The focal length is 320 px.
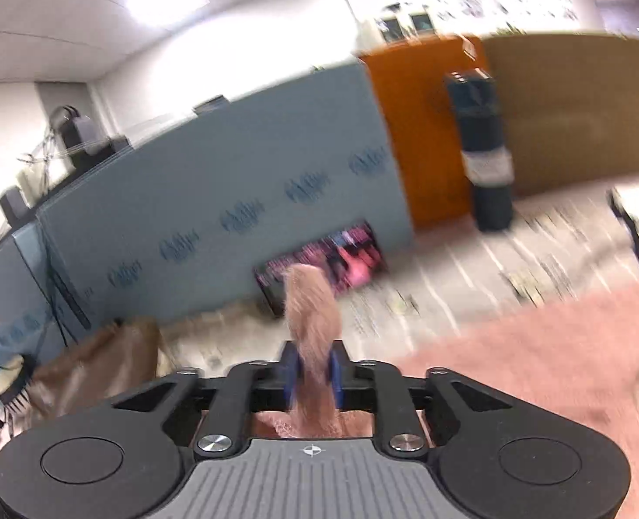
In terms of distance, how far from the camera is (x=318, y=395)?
11.7 cm

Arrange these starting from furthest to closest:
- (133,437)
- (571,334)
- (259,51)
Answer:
(259,51), (571,334), (133,437)

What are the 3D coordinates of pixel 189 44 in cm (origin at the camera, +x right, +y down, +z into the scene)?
(-156.3, -266.8, 313.9)

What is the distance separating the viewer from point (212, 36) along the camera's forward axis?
10.264 feet

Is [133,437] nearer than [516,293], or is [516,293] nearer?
[133,437]

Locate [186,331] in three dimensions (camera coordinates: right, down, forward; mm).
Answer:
(-178, 96, 406)

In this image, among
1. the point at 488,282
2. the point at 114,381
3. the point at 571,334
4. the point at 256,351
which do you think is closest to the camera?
the point at 571,334

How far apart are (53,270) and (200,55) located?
12.882 ft

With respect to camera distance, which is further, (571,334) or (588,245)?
(588,245)

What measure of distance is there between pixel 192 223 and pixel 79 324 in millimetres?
279

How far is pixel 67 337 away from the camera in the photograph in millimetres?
389

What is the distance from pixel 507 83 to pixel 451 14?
412.3 centimetres

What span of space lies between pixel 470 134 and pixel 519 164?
0.158m

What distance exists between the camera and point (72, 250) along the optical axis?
13.18 inches

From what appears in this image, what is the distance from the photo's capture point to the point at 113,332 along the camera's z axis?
1.113 ft

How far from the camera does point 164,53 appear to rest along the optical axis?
3144 millimetres

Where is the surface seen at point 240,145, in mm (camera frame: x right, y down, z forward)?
(-91, -133, 356)

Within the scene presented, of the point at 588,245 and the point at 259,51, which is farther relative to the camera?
the point at 259,51

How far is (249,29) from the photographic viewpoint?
313.5 centimetres

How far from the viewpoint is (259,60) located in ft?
10.866

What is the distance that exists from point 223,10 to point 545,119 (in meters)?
4.109

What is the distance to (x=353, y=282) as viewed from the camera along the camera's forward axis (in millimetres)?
423

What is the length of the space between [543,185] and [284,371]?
565 mm
